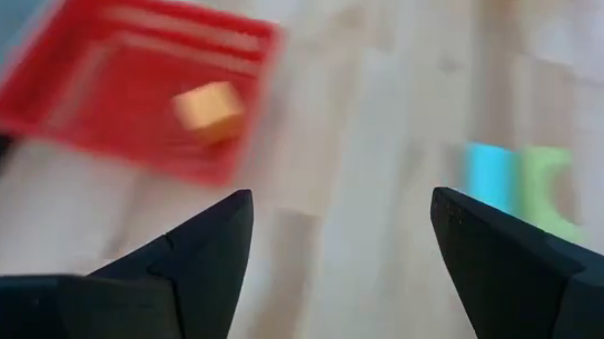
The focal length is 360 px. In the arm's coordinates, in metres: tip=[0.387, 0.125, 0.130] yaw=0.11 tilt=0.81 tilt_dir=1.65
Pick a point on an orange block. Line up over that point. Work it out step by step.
Orange block: at (208, 106)
Spot straight below the gripper: (319, 267)
Offset right in the picture ≈ -0.075 m
Offset up in the picture ≈ 0.098 m
Picture right, in the arm's axes = (cos(yaw), sin(yaw)) = (cos(0.11), sin(0.11)) = (0.994, 0.110)
Picture up, in the arm's axes = (-sin(yaw), cos(yaw)) = (-0.110, 0.994)
Move = offset right × picture right + offset up × picture up = -0.075 × (0.994, 0.110) + 0.098 × (-0.110, 0.994) = (-0.085, 0.089) m
New position = tip + move = (0.387, 0.125) + (-0.085, 0.089) = (0.302, 0.214) m
Distance to move = √((-0.085)² + 0.089²) = 0.123 m
Lined up before moving (within 0.02 m)? 0.123 ≥ 0.02, so no
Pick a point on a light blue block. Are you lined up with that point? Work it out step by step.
Light blue block: at (489, 159)
Spot straight below the gripper: (319, 267)
Offset right in the picture ≈ 0.118 m
Offset up in the picture ≈ 0.069 m
Picture right, in the arm's axes = (cos(yaw), sin(yaw)) = (cos(0.11), sin(0.11)) = (0.994, 0.110)
Picture up, in the arm's axes = (-sin(yaw), cos(yaw)) = (-0.110, 0.994)
Move = offset right × picture right + offset up × picture up = 0.118 × (0.994, 0.110) + 0.069 × (-0.110, 0.994) = (0.110, 0.082) m
New position = tip + move = (0.387, 0.125) + (0.110, 0.082) = (0.497, 0.207) m
Distance to move = √(0.110² + 0.082²) = 0.137 m
Lined up (within 0.02 m)? 0.137 ≥ 0.02, so no
